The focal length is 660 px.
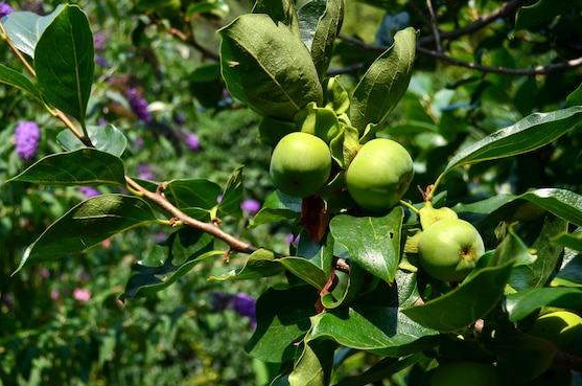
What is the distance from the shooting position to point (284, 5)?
56 centimetres

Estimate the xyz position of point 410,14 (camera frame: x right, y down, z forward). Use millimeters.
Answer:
(235, -352, 1301)

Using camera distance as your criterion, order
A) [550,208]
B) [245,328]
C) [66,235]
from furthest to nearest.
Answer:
1. [245,328]
2. [66,235]
3. [550,208]

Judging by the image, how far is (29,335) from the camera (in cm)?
176

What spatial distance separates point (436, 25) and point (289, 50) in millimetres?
658

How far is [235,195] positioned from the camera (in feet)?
2.35

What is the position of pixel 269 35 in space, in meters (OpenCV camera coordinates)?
(-0.02, -0.13, 0.52)

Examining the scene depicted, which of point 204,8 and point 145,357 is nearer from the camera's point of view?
point 204,8

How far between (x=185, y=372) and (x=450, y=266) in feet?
12.9

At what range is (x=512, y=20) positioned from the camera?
111 cm

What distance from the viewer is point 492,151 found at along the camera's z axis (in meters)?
0.57

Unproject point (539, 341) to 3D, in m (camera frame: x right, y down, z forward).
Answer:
(0.19, 0.11, 0.50)

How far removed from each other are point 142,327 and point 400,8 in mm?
1439

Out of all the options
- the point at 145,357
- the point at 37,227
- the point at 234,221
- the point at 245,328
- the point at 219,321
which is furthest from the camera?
the point at 245,328

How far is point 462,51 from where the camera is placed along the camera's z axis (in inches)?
76.1

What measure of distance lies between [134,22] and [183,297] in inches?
38.9

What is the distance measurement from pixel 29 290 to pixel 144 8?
114 centimetres

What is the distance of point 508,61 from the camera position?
1343mm

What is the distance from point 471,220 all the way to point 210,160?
16.1 feet

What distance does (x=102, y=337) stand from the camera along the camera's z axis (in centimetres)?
189

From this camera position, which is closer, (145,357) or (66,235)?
(66,235)

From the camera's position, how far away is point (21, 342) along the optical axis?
1.71 metres

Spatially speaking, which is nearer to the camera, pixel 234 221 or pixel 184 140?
pixel 184 140
